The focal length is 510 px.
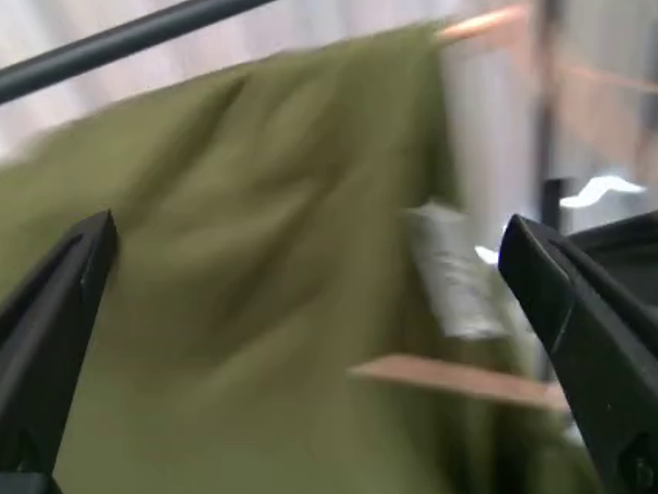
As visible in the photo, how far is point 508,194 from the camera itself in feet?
5.53

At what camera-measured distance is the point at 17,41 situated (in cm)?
86.8

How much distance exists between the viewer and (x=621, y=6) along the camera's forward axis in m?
1.52

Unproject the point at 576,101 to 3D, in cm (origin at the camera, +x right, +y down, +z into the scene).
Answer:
(74.7, -44.0, 159.1)

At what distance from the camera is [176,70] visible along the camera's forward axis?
1.02m

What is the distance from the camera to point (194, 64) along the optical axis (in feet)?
3.39

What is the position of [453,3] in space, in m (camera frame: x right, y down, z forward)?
(0.307, -0.597, 1.257)

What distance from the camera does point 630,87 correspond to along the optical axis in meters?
1.66

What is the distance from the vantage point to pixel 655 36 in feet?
5.25

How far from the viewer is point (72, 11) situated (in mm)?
888

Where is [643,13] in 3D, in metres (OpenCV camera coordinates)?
(0.925, -0.693, 1.572)

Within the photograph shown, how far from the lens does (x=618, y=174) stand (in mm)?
1860

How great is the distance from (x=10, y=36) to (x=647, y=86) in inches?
70.07

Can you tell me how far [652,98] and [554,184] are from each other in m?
1.22
